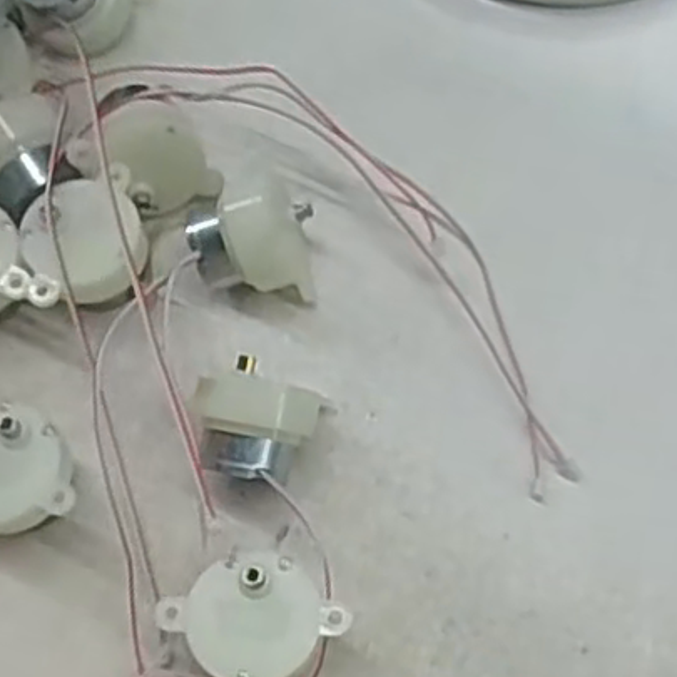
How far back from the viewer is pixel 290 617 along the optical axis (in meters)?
0.25

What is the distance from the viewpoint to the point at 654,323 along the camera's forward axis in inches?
11.57

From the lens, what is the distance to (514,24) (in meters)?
0.34

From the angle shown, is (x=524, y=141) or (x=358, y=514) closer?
(x=358, y=514)

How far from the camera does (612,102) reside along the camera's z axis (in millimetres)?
325

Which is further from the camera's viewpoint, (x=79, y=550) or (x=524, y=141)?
(x=524, y=141)

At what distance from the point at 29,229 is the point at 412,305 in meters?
0.11

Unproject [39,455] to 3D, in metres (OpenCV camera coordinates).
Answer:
(-0.074, 0.030, 0.267)

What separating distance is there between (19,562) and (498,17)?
0.22 metres

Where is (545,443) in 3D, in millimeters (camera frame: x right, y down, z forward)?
(56, 29, 282)

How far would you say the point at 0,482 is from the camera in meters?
0.26

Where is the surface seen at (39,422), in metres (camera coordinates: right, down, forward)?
(-0.075, 0.021, 0.269)

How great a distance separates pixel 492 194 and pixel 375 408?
0.243 ft

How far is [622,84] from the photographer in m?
0.33

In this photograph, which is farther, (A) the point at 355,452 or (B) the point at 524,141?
(B) the point at 524,141

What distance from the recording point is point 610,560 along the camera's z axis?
270 millimetres

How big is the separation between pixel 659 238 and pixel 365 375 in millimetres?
95

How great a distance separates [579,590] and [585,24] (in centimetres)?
18.2

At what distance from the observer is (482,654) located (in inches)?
10.37

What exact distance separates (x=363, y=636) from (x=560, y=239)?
12.6 cm

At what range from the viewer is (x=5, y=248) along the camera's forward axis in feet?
0.95
